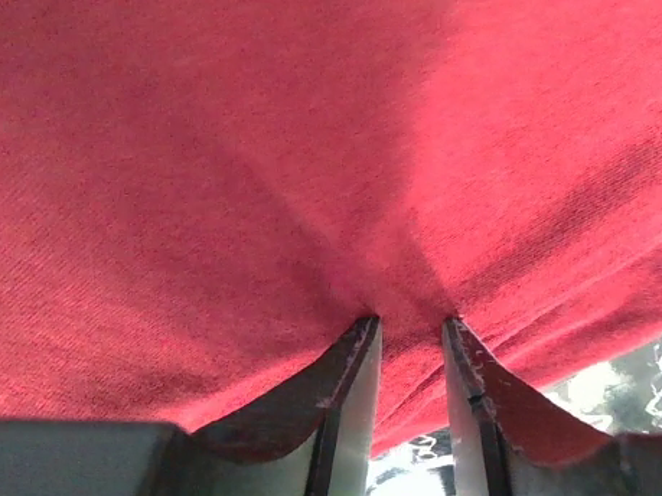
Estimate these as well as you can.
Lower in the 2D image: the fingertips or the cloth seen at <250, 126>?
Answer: the fingertips
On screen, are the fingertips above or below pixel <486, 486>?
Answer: above
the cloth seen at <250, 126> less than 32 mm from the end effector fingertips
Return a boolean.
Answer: false
